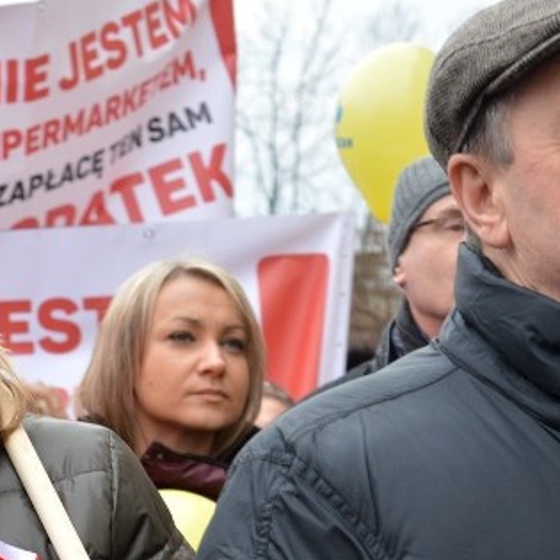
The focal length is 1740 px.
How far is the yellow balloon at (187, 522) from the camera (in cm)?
340.2
